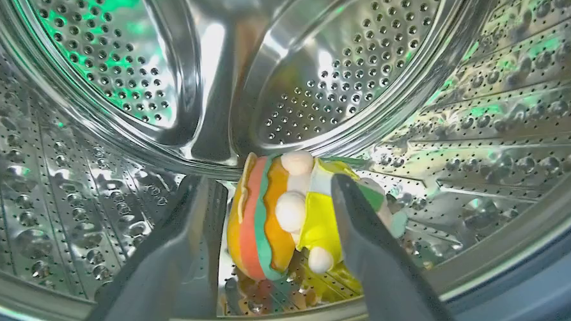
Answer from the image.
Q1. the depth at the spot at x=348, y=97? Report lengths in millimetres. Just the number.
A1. 423

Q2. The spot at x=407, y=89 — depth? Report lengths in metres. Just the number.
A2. 0.398

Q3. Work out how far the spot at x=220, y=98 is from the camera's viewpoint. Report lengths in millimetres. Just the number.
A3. 408

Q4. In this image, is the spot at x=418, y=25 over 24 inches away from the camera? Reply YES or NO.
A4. NO

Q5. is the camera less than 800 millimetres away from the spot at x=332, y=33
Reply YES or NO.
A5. YES

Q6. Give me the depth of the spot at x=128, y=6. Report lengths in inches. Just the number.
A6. 13.4

